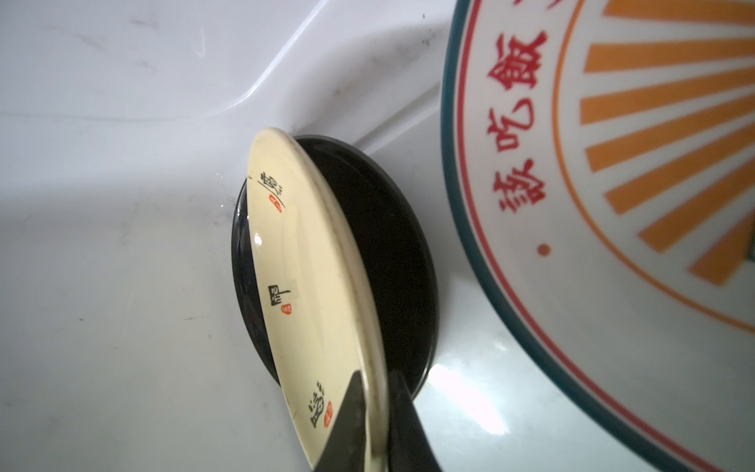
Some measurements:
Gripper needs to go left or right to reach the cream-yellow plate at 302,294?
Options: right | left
left
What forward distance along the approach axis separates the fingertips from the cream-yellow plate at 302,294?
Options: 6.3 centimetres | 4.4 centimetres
6.3 centimetres
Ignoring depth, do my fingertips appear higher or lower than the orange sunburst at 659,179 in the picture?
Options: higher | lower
lower
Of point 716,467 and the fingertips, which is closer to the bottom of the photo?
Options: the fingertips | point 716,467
point 716,467
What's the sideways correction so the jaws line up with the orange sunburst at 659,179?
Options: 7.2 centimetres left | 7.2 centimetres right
7.2 centimetres right
